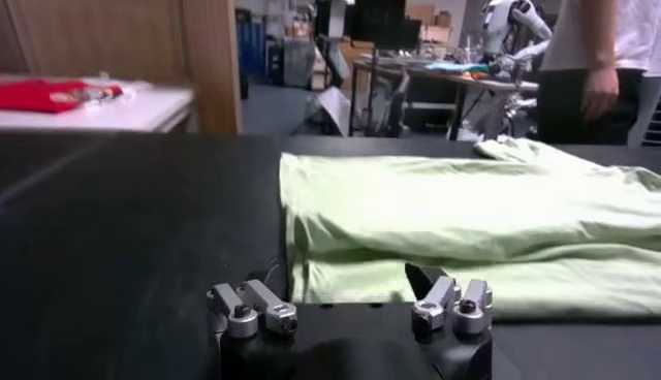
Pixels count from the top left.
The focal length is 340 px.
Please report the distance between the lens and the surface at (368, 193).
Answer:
15.7 in
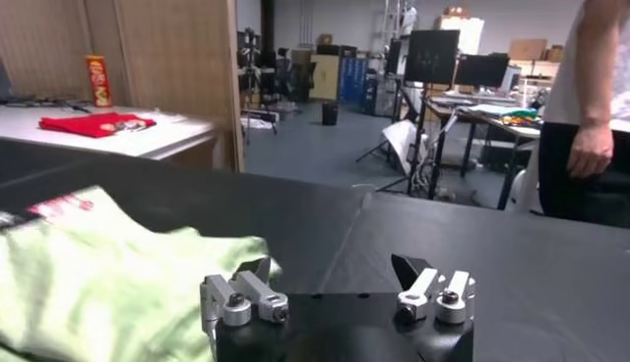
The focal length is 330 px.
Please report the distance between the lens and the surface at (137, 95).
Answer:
60.9 in
